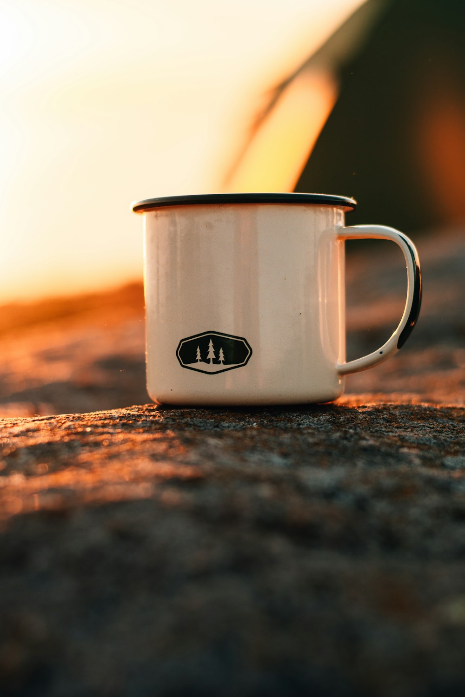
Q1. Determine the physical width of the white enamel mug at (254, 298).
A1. approximately 107mm

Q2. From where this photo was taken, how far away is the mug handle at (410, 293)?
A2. approximately 409mm

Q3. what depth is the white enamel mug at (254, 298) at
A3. approximately 399mm

